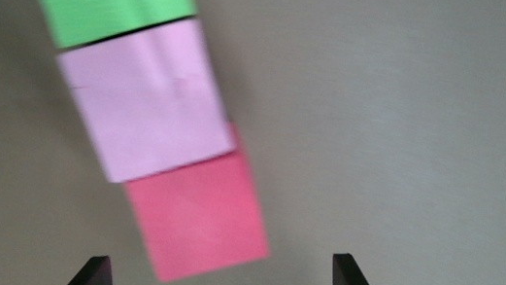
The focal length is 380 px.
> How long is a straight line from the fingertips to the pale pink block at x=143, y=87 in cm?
8.4 cm from the fingertips.
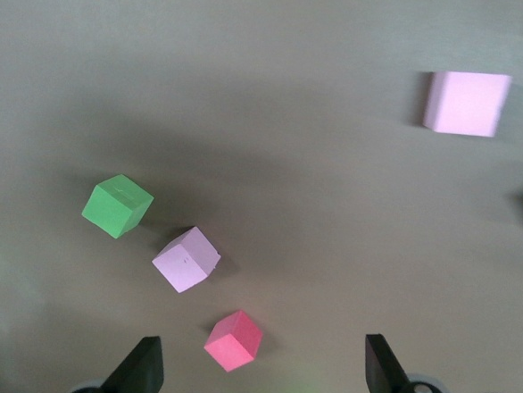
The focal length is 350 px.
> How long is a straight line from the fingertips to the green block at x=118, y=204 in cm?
37.5 cm from the fingertips.
